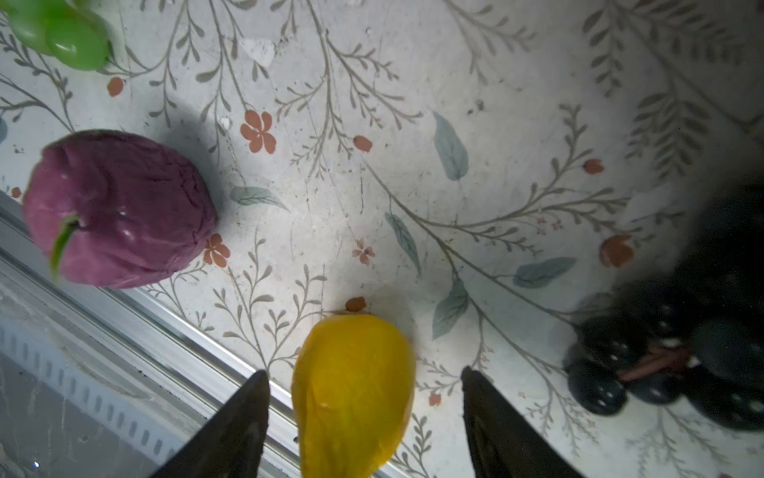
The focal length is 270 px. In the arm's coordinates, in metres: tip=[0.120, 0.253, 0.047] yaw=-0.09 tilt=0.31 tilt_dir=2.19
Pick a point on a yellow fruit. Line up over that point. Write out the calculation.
Yellow fruit: at (355, 389)
Where the gripper would land: (371, 387)
Error right in the image ≈ -0.004 m
Error up in the image ≈ 0.002 m
Image right, in the arm's axes = (cos(yaw), sin(yaw)) = (cos(-0.09), sin(-0.09)) = (0.996, -0.090)
Image up, in the arm's axes = (-sin(yaw), cos(yaw)) = (0.090, 0.996)
Move = error right · image right + error up · image up = -0.004 · (0.996, -0.090) + 0.002 · (0.090, 0.996) = (-0.004, 0.002) m
Target = tip + move = (0.120, 0.253) + (-0.004, 0.002) = (0.116, 0.255) m
Distance to move = √((-0.004)² + 0.002²) = 0.004 m
Lined up already (within 0.02 m)? 0.004 < 0.02, so yes
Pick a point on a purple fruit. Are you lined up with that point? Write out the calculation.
Purple fruit: at (120, 207)
Where the gripper would land: (371, 387)
Error right in the image ≈ -0.089 m
Error up in the image ≈ 0.057 m
Image right, in the arm's axes = (cos(yaw), sin(yaw)) = (cos(-0.09), sin(-0.09)) = (0.996, -0.090)
Image up, in the arm's axes = (-sin(yaw), cos(yaw)) = (0.090, 0.996)
Move = error right · image right + error up · image up = -0.089 · (0.996, -0.090) + 0.057 · (0.090, 0.996) = (-0.084, 0.065) m
Target = tip + move = (0.120, 0.253) + (-0.084, 0.065) = (0.036, 0.318) m
Distance to move = √((-0.084)² + 0.065²) = 0.106 m
Lined up (within 0.02 m)? 0.106 ≥ 0.02, so no
